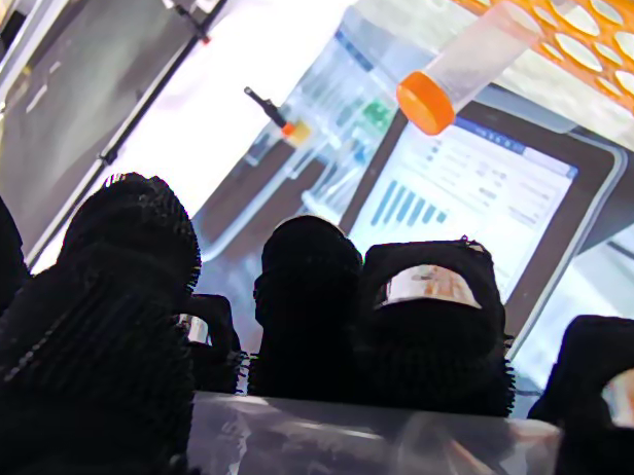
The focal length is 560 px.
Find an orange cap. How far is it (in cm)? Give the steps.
Position in the image: (422, 98)
Endpoints: (402, 81), (448, 127)
Span in the image = sqrt((448 - 402)^2 + (127 - 81)^2) = 65 px
Real span ≈ 3.3 cm
Depth = focal length * real span / span in the image = 560 * 3.3 / 65 = 28.4 cm
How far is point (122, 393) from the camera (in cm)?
7.0
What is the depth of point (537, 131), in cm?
76.1
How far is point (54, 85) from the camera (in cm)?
208.1
